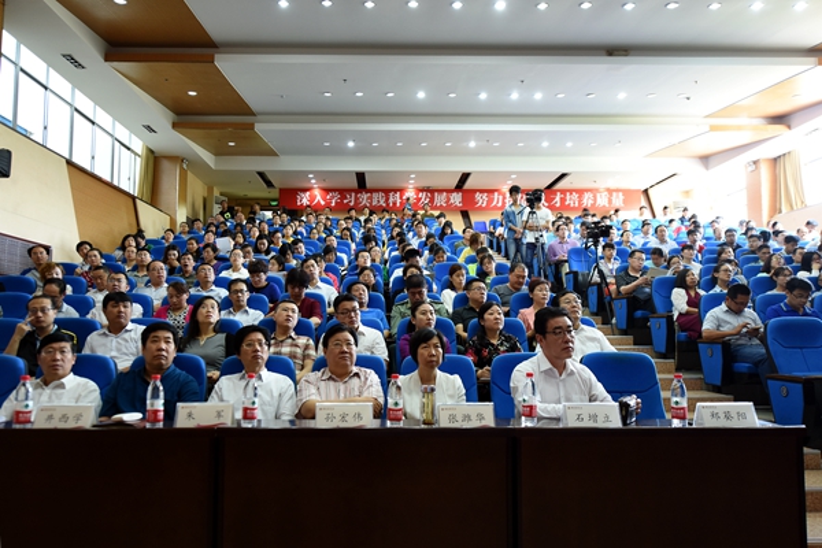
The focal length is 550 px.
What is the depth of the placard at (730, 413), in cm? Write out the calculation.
Edge pixels: (694, 415), (756, 415)
Real span ≈ 23.9 cm
Apparent span = 756 − 694 = 62 px
Distance from the camera = focal length × real span / apparent span = 550 × 23.9 / 62 = 212.0 cm
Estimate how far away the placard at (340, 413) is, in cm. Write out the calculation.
Edge pixels: (315, 415), (372, 414)
Real span ≈ 24.0 cm
Apparent span = √((372 − 315)² + (415 − 414)²) = 57 px
Distance from the camera = focal length × real span / apparent span = 550 × 24.0 / 57 = 231.6 cm
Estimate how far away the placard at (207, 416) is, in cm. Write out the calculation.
Edge pixels: (175, 415), (233, 414)
Real span ≈ 22.2 cm
Apparent span = √((233 − 175)² + (415 − 414)²) = 58 px
Distance from the camera = focal length × real span / apparent span = 550 × 22.2 / 58 = 210.5 cm
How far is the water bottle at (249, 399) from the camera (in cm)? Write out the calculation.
Edge pixels: (250, 372), (249, 427)
Real span ≈ 23.1 cm
Apparent span = √((250 − 249)² + (427 − 372)²) = 55 px
Distance from the camera = focal length × real span / apparent span = 550 × 23.1 / 55 = 231.0 cm
